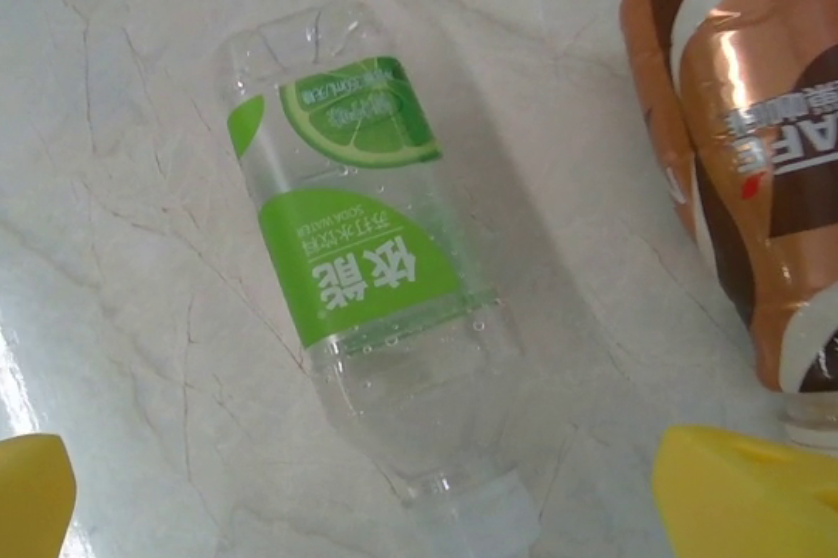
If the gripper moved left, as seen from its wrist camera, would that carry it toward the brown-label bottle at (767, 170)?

no

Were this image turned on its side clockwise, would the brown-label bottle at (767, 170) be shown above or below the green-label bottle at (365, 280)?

below

